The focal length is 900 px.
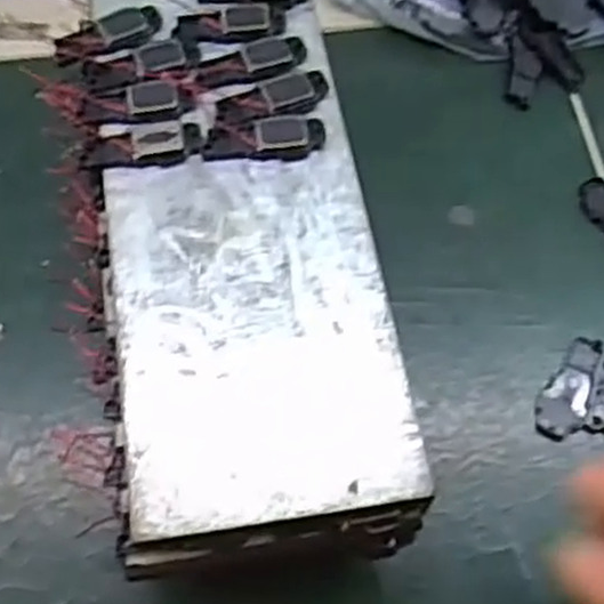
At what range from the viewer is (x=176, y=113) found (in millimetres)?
291

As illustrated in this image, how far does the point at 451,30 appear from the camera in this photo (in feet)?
1.246

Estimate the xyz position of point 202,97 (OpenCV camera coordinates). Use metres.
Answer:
(-0.033, -0.068, 0.295)

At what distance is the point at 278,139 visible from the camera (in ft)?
0.939

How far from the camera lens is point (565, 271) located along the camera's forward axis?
336 millimetres

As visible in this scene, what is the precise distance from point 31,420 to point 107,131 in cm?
10.1

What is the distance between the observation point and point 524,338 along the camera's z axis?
12.71 inches

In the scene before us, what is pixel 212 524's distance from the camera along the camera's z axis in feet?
0.761

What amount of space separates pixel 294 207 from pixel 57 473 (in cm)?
11.8

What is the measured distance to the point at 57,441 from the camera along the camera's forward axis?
0.991 feet

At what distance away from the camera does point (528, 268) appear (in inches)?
13.23

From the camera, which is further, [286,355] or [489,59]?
[489,59]

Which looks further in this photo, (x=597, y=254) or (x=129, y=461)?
(x=597, y=254)

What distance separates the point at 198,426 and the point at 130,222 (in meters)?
0.069

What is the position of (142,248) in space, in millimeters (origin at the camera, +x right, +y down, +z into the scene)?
(-48, -16, 270)

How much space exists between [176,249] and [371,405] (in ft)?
0.248

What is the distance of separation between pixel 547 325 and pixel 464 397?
0.042m

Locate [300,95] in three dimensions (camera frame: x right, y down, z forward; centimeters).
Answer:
(0.0, -6.8, 29.5)

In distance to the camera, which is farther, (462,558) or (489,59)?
(489,59)

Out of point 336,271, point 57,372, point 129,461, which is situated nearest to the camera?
point 129,461

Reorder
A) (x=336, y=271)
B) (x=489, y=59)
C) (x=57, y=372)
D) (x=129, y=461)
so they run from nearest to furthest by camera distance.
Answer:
1. (x=129, y=461)
2. (x=336, y=271)
3. (x=57, y=372)
4. (x=489, y=59)

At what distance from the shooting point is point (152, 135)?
28.5cm

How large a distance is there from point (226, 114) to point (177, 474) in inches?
4.71
